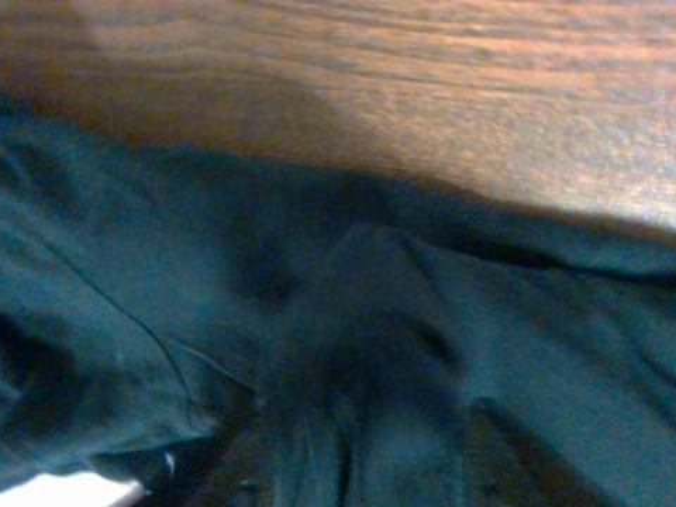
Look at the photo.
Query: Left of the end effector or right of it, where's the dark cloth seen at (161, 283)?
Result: left
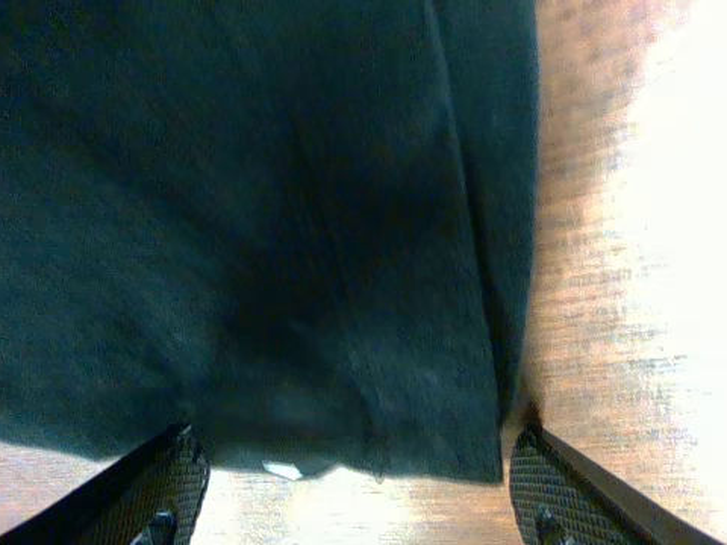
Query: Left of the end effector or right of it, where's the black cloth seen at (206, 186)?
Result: left
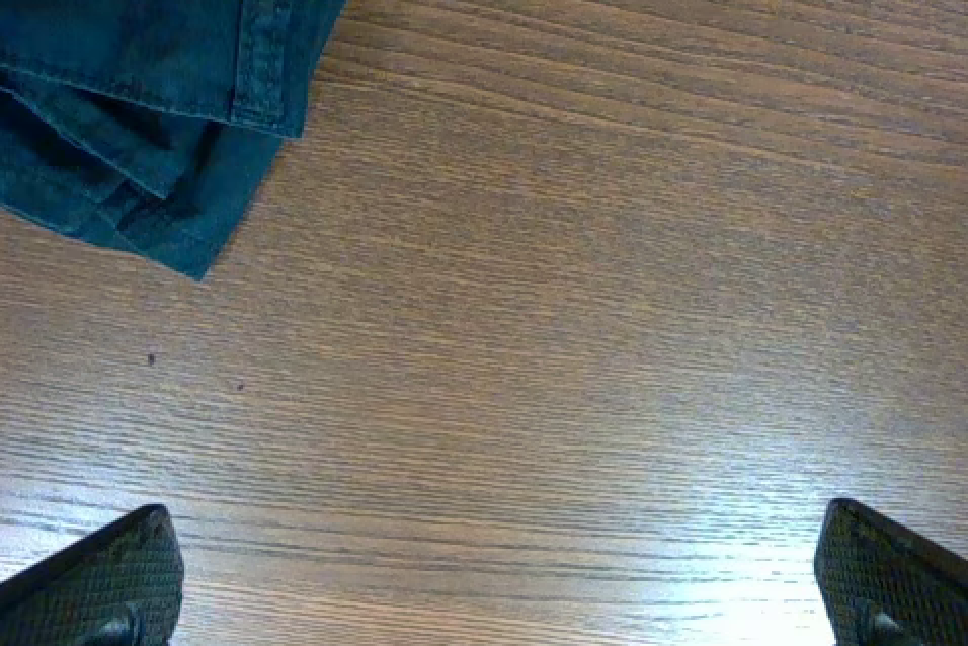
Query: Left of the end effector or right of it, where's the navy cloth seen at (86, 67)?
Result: left
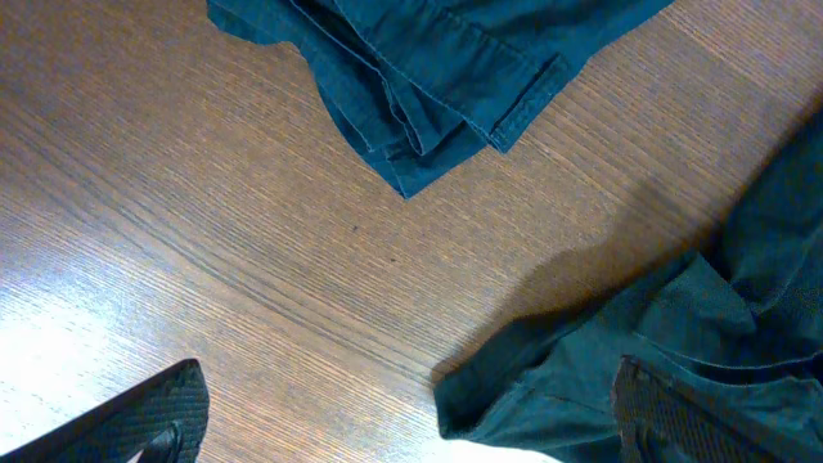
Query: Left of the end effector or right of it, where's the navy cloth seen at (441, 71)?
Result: right
